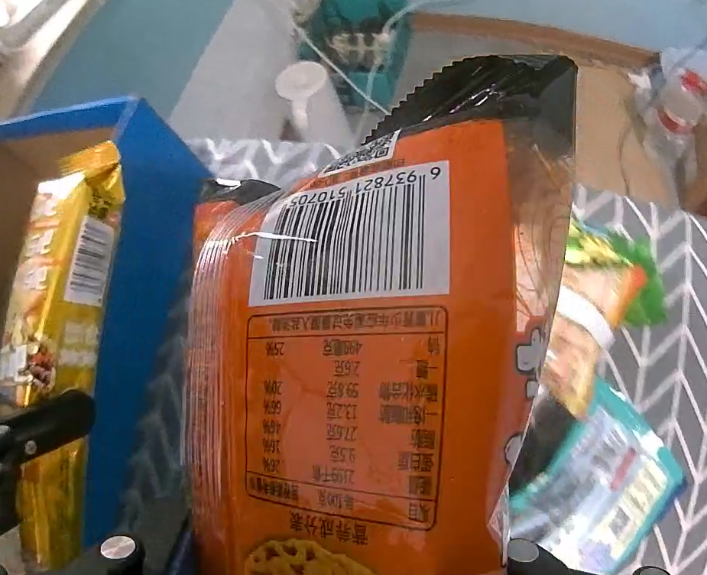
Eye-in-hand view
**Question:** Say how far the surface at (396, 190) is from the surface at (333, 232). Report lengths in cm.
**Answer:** 1.2 centimetres

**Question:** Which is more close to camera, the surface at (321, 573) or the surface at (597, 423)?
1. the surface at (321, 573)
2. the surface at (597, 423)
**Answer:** 1

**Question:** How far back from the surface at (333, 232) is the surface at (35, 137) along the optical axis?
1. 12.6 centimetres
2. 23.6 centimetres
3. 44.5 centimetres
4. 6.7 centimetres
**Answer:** 2

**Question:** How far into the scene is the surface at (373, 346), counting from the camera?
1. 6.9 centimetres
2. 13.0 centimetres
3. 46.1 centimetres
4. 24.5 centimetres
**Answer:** 1

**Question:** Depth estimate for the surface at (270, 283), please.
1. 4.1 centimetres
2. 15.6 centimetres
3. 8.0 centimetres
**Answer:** 3

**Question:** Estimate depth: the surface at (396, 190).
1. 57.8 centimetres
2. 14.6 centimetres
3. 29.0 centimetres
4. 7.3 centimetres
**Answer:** 4

